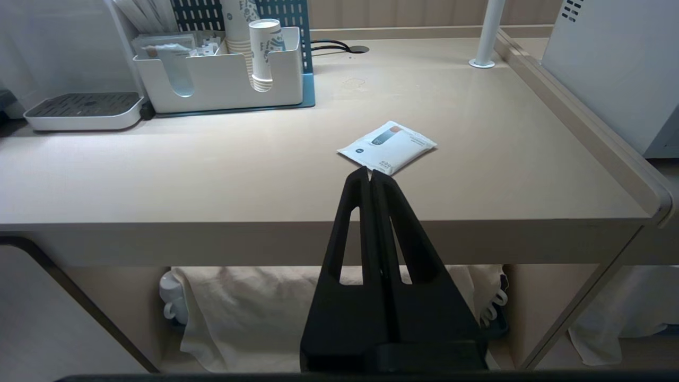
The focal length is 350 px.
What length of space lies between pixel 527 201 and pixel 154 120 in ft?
2.044

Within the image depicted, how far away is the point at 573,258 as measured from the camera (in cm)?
47.6

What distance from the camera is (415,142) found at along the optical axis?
1.755ft

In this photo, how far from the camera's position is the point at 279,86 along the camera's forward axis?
620 mm

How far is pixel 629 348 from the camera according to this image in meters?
0.783

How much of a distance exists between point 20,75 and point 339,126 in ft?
1.880

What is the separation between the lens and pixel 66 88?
0.655 metres

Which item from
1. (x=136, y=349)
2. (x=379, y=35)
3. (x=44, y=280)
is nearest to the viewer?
(x=44, y=280)

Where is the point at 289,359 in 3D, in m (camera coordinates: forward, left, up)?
(0.785, 0.110, -0.370)

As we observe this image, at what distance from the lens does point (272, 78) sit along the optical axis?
611 mm

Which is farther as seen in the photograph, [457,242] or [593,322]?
[593,322]

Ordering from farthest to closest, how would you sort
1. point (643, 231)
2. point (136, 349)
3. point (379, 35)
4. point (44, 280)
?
point (379, 35) → point (136, 349) → point (44, 280) → point (643, 231)

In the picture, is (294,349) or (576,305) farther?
(294,349)

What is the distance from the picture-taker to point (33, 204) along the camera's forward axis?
0.478 m

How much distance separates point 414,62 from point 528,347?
0.660 meters

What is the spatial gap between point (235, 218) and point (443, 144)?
329 mm

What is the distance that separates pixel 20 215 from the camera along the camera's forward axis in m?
0.464

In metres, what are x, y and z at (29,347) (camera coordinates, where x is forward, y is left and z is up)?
(0.690, 0.609, -0.300)

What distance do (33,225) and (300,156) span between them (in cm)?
36.2

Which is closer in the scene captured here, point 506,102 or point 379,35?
point 506,102

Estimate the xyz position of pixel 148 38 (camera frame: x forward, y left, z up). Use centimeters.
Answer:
(58.7, 32.1, 26.8)

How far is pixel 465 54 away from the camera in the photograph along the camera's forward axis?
82.4 centimetres

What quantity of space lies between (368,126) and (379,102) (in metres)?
0.089
